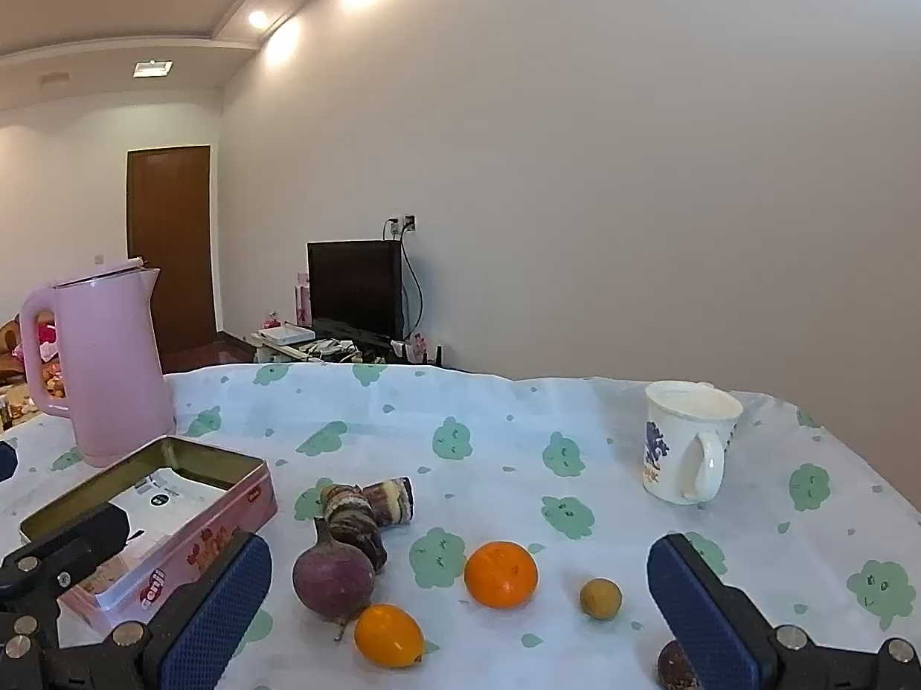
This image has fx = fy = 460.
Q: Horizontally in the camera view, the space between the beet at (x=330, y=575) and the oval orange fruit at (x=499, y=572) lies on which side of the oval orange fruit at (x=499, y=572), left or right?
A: left
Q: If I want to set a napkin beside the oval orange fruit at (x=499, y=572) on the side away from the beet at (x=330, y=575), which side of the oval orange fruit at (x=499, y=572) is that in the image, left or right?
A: right
